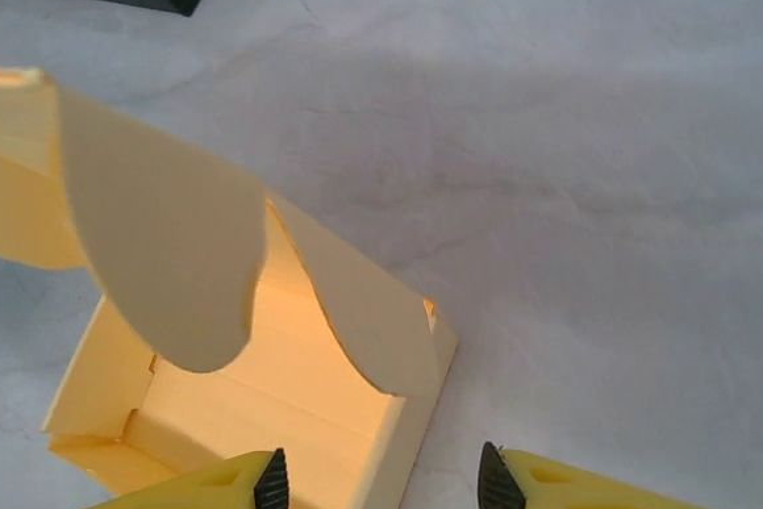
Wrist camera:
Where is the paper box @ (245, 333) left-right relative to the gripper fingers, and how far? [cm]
left 2.2 cm
